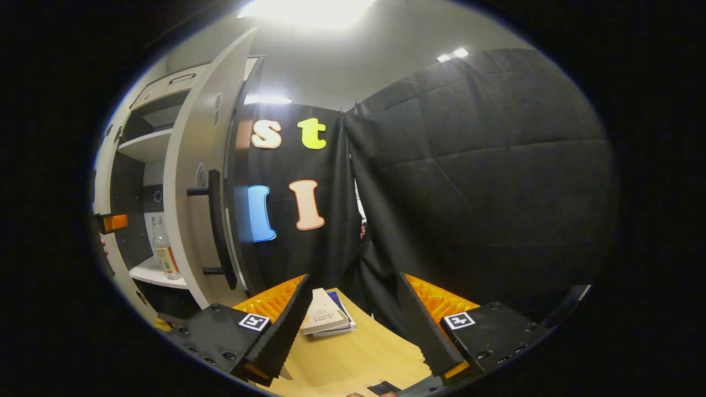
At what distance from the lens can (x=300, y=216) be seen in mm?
945

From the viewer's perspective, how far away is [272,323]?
6.7 centimetres

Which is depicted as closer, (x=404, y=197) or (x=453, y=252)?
(x=453, y=252)

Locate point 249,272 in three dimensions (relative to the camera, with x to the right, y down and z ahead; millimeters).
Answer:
(-251, 189, 335)

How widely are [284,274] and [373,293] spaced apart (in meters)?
0.566

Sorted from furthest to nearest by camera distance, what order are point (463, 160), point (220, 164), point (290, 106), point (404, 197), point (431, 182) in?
point (290, 106), point (404, 197), point (431, 182), point (463, 160), point (220, 164)

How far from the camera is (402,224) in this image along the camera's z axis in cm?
82.3

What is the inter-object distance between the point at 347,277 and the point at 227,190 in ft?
3.215

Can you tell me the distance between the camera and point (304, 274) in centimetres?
89.5

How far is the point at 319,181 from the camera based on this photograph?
105.4 cm

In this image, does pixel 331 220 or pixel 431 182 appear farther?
pixel 331 220

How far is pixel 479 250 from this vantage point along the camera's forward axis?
491mm

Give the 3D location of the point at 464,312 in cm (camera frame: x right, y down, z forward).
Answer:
(6.1, 6.8, 6.3)

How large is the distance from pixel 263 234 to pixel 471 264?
910 millimetres

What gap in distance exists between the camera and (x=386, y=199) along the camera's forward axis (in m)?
0.915

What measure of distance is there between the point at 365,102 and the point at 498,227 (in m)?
1.100

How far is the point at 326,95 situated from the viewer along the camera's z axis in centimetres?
128.8
